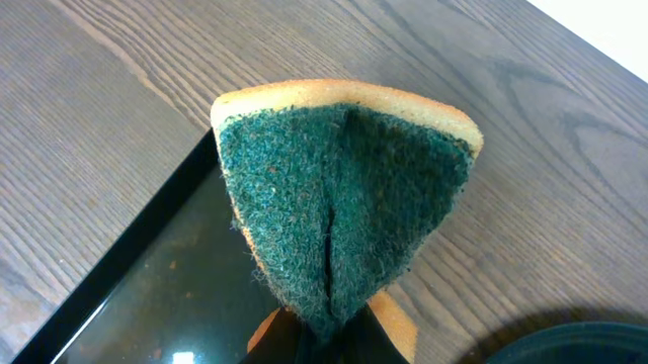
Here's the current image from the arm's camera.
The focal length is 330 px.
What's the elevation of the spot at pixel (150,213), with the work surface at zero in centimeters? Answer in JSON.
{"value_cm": 3.1}
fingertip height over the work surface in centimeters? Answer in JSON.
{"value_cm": 19.8}
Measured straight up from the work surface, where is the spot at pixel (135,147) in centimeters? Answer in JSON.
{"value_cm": 0.0}
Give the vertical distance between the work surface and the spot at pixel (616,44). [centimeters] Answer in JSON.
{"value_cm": 1.9}
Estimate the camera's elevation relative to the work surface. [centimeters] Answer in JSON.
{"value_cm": 29.8}
